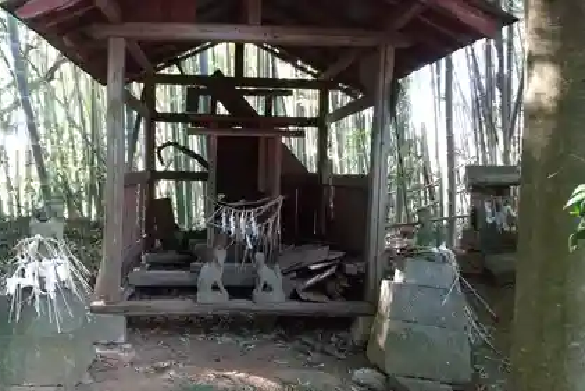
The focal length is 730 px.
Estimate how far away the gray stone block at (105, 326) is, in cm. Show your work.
Endpoints: (90, 328), (127, 328)
True span ≈ 27.4 cm
Span in the image = 127 - 90 = 37 px
Distance from the camera = focal length × true span / span in the image = 730 × 27.4 / 37 = 540.6 cm
